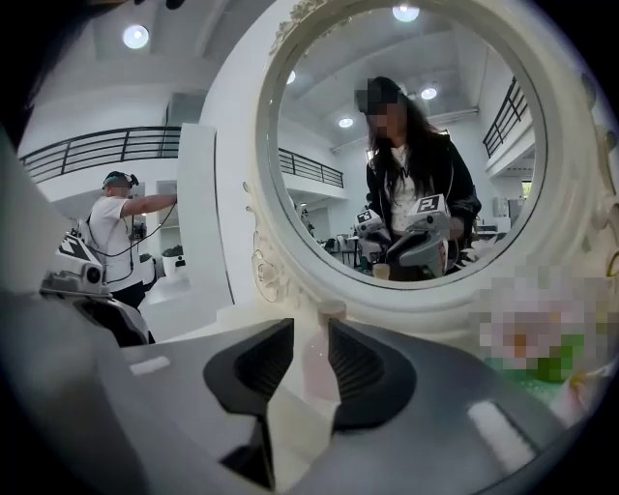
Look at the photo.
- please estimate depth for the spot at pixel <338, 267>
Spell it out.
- two hundred thirty millimetres
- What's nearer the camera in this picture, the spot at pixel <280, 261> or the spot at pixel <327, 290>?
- the spot at pixel <327, 290>
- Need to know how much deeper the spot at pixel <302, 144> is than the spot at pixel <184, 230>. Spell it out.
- three thousand three hundred seventy-two millimetres
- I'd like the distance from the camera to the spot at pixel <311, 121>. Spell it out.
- three thousand seven hundred eighty-one millimetres
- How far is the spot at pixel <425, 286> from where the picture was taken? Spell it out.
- one hundred forty-three millimetres
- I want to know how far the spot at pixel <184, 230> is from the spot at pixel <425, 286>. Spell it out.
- one thousand sixty-seven millimetres
